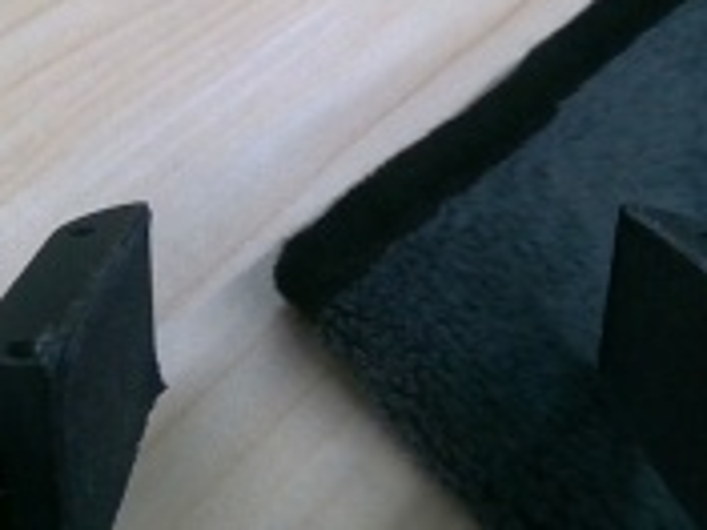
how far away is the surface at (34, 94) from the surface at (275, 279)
2.0 inches
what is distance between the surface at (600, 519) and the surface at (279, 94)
3.1 inches
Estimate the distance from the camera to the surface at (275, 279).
5.0 inches
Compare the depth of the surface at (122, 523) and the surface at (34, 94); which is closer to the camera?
The surface at (122, 523)
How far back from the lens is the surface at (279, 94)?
5.6 inches
